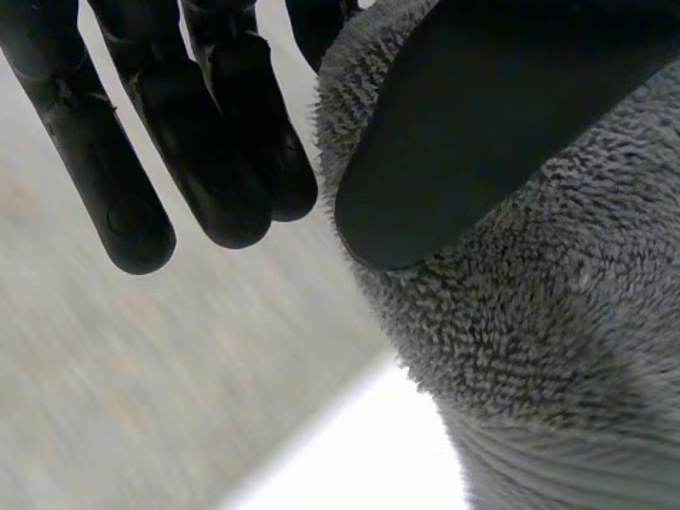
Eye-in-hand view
<question>How far is the spot at pixel [157, 381] from where the picture was taken?
A: 33 centimeters
B: 61 centimeters</question>
<answer>B: 61 centimeters</answer>
<question>If I'm looking through this camera, how far away is the spot at pixel [274, 456]?
A: 230 centimeters
B: 122 centimeters
C: 64 centimeters</question>
<answer>C: 64 centimeters</answer>
<question>how far away is the spot at pixel [114, 466] from the camera in this shot
A: 59 centimeters
B: 92 centimeters</question>
<answer>A: 59 centimeters</answer>
<question>Estimate the distance from the camera to the spot at pixel [71, 426].
A: 37 centimeters
B: 58 centimeters
C: 89 centimeters
D: 24 centimeters</question>
<answer>B: 58 centimeters</answer>
